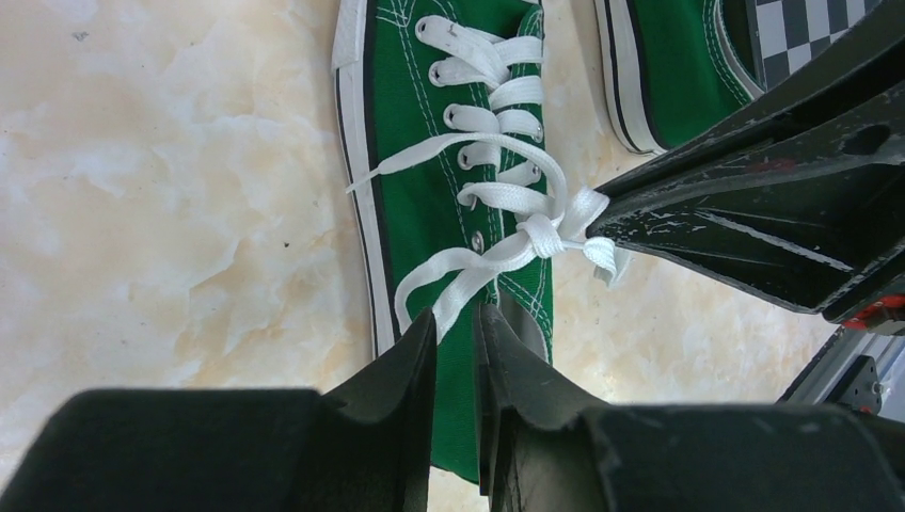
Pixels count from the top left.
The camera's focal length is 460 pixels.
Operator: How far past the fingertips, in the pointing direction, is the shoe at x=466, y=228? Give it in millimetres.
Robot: 38 millimetres in the pointing direction.
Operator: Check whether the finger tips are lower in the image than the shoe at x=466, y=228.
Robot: Yes.
